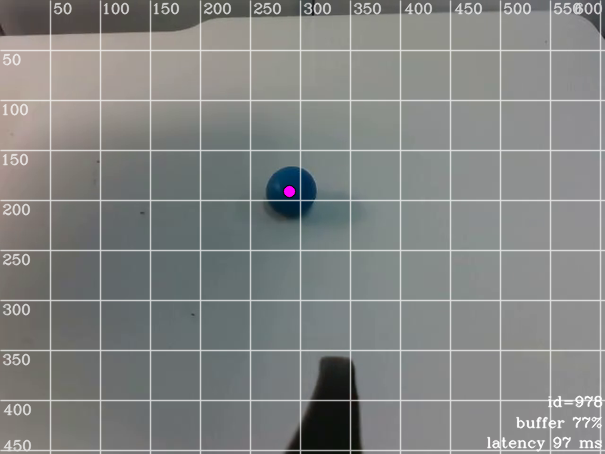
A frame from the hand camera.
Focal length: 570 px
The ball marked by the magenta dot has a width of 4.4 cm.
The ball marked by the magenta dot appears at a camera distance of 48.9 cm.
